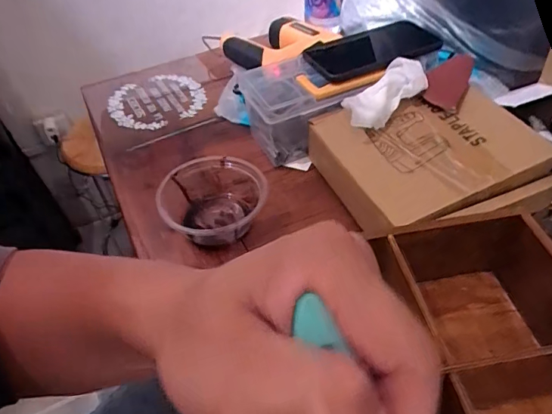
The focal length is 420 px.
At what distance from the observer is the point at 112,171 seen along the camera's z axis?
537mm

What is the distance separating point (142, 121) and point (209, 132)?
0.11m

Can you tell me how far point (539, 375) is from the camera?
29.1 cm

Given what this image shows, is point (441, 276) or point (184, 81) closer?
point (441, 276)

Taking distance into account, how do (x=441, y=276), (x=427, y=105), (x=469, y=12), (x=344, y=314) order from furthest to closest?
(x=469, y=12) → (x=427, y=105) → (x=441, y=276) → (x=344, y=314)

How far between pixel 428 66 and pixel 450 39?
0.10 meters

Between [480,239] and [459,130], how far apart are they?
0.451 feet

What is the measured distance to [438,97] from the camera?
47.6 centimetres

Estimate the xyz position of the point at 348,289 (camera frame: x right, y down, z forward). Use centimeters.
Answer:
(2.3, 2.6, 13.4)

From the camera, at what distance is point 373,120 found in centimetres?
46.3

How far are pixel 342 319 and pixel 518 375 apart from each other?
222 mm

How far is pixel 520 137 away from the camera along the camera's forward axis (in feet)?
1.39

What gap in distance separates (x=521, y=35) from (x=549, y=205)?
250 mm

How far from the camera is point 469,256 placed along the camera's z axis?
0.39 meters

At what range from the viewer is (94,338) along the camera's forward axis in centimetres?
21.3

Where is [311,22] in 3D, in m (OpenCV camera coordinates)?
(0.065, -0.344, 0.785)

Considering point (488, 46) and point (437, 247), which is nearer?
point (437, 247)

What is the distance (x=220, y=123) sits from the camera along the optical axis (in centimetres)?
62.5

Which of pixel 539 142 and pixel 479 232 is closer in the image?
pixel 479 232

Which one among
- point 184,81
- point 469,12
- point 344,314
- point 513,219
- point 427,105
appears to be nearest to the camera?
point 344,314

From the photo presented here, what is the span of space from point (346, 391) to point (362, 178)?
1.139 feet

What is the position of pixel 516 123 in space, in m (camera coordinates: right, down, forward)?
(0.247, -0.086, 0.433)

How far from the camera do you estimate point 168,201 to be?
1.590 feet
